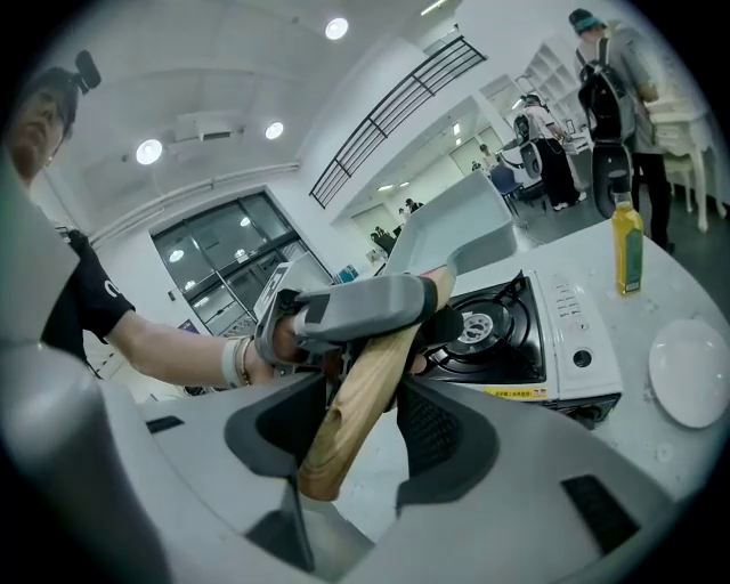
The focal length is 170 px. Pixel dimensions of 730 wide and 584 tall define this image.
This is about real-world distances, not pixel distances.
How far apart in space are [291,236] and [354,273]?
2.332 meters

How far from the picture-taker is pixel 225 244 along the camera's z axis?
3713mm

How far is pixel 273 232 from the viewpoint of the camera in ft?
15.397

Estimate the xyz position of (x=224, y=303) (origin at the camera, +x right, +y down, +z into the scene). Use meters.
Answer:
(-3.168, 0.361, 3.309)

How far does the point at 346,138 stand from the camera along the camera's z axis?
3.878m

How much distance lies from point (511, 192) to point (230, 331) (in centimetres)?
598.8

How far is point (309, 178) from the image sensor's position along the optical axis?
5.219 m

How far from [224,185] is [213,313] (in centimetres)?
347.4

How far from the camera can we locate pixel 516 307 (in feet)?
0.770

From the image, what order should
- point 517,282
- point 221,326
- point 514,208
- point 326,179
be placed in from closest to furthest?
point 517,282
point 514,208
point 221,326
point 326,179

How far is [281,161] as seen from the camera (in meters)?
4.660

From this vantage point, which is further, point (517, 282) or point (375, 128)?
point (375, 128)

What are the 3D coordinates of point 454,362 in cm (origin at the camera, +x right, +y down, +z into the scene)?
(14.8, 12.0, 24.9)

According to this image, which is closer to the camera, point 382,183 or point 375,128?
point 375,128

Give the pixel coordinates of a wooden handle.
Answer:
(363, 394)

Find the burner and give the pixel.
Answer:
[485, 332]

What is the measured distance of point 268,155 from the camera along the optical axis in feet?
13.531

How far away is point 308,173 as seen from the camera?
16.883 feet

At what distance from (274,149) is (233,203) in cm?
205.6
